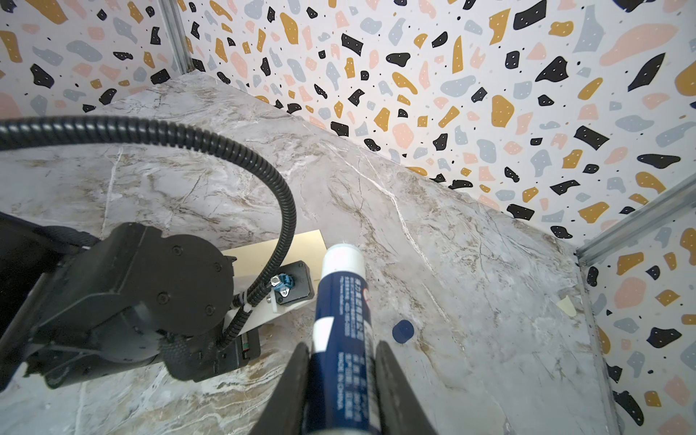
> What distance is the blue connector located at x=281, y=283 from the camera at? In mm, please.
around 211mm
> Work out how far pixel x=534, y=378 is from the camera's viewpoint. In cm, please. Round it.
around 37cm
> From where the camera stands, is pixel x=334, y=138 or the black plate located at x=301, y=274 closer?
the black plate located at x=301, y=274
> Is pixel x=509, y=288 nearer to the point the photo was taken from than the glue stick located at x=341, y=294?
no
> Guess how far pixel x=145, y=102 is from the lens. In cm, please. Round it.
around 61cm
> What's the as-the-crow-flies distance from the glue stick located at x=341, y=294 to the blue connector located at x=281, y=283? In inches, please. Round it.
around 5in
